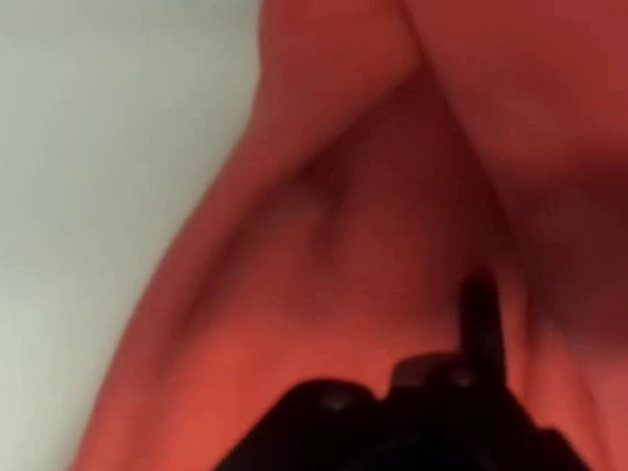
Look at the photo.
1. What depth does the camera see point (8, 195) at (inches)? Format: JSON
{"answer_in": 6.8}
2. How far away from the viewer does point (117, 355) sit (inches)? Format: JSON
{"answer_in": 6.9}
3. Measure point (117, 355) to point (273, 371), straight line. Measure in inches. Format: JSON
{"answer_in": 1.2}
